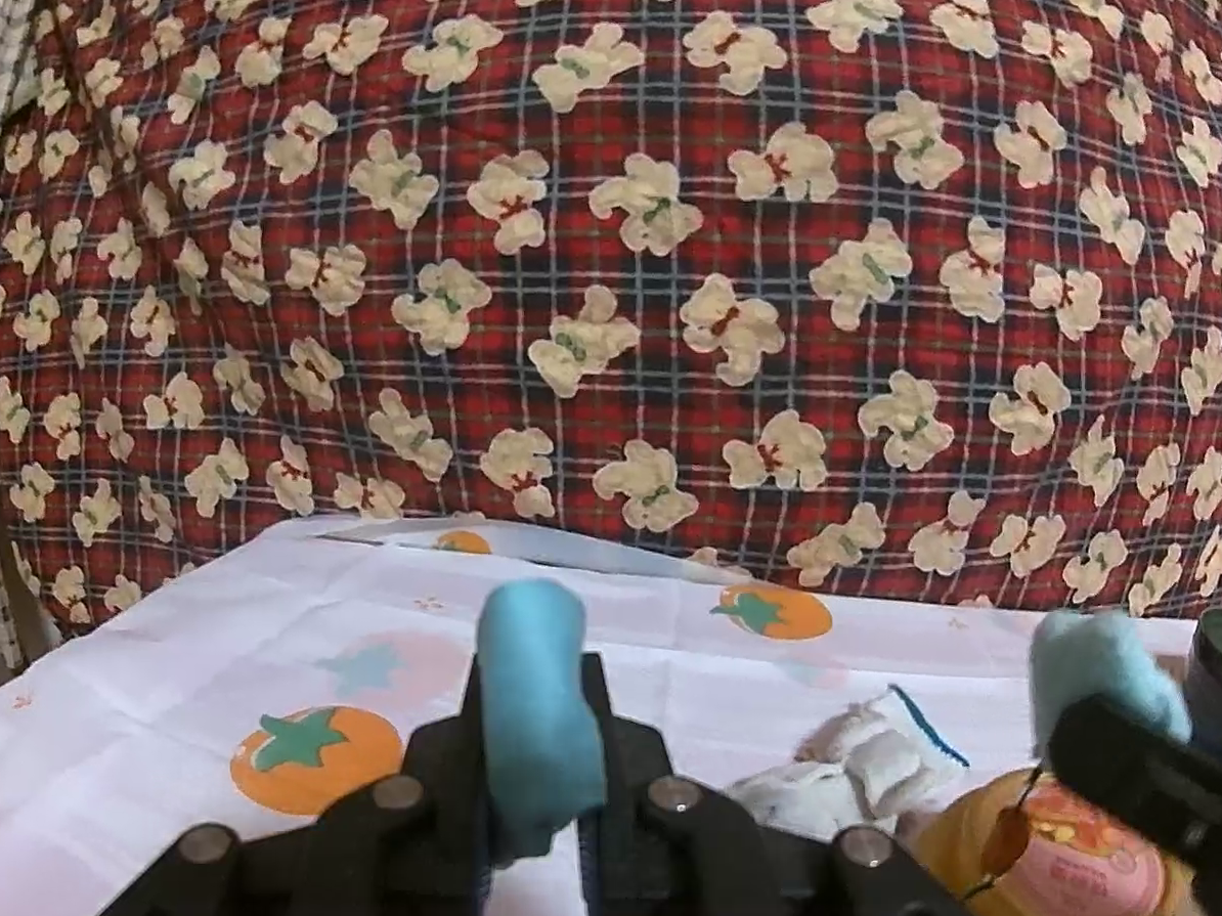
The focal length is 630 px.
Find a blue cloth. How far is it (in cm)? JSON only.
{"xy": [534, 697], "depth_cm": 8.1}
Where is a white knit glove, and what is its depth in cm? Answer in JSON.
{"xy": [852, 758], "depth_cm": 21.9}
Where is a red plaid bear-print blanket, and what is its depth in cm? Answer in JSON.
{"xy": [657, 226], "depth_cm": 38.7}
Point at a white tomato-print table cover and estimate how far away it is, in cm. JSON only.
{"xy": [145, 687], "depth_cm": 28.9}
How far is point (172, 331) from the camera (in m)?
0.560
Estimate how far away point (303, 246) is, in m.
0.448
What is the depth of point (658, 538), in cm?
47.4
